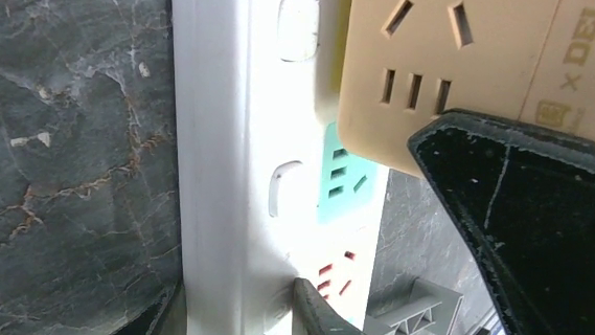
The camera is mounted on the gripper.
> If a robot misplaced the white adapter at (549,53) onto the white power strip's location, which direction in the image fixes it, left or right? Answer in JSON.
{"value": "right"}
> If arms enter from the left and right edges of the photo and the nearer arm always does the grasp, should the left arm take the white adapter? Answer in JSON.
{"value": "no"}
